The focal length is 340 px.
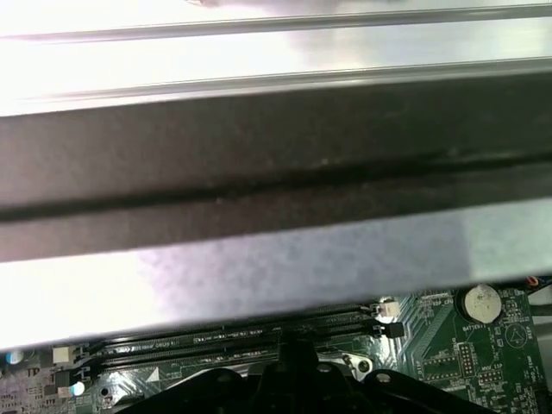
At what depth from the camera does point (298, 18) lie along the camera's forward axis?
20.7cm

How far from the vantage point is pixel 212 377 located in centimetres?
8.6

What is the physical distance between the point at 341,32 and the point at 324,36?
1.1 centimetres

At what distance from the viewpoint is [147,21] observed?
0.203m

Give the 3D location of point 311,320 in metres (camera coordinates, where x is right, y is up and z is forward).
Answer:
(0.019, -0.055, 0.174)

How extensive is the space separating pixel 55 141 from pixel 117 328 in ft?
0.052

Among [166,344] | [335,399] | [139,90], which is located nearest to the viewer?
[335,399]

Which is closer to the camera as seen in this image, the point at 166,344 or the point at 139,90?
the point at 166,344

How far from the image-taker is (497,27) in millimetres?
215

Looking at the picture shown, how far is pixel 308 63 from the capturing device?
0.674 ft

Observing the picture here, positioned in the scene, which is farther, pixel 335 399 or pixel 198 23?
pixel 198 23

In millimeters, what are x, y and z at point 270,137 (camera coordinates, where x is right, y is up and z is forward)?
(0, 6, 29)

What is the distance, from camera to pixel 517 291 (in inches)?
7.28

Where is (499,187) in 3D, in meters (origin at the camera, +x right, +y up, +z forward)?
(0.020, 0.002, 0.030)

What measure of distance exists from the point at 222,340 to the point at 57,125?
0.159 metres

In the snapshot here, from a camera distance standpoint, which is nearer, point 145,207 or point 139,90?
point 145,207

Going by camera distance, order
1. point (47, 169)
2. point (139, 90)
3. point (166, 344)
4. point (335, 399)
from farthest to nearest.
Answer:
point (139, 90)
point (166, 344)
point (335, 399)
point (47, 169)

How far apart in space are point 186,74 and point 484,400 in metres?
0.242

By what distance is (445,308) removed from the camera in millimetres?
181

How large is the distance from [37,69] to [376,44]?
20.2cm

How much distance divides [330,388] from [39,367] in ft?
0.506

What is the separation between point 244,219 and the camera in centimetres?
2.8

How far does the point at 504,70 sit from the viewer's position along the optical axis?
0.691 ft
